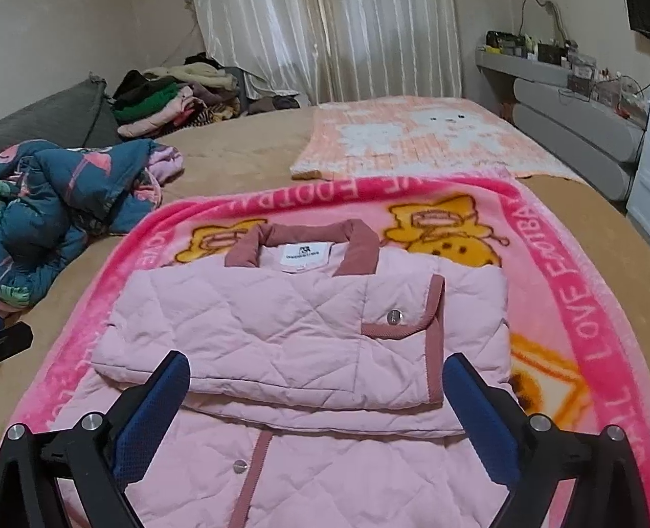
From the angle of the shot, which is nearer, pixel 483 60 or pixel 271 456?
pixel 271 456

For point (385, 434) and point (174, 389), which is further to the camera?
point (385, 434)

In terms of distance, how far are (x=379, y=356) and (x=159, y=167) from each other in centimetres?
96.8

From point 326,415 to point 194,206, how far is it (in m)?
0.600

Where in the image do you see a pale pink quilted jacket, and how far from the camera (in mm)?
(298,327), 310 mm

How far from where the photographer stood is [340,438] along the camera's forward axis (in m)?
0.252

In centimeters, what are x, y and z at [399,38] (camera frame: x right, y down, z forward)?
(61.8, -183.2, 201.5)

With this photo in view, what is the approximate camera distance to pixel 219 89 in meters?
1.950

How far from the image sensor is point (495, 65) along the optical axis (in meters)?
1.809

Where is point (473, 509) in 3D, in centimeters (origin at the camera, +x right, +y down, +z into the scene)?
(12.1, 19.5, 17.2)

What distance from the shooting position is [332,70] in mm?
2189

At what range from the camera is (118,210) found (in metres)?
0.738

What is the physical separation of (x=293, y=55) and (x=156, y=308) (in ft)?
8.312

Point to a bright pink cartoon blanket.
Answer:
(590, 322)

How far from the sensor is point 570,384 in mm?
254

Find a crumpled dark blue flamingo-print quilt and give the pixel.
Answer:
[22, 220]

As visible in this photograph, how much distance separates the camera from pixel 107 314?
1.575 feet

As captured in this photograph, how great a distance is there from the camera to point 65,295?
564mm

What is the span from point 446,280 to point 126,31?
3.167 meters

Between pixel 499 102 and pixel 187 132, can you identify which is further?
pixel 499 102
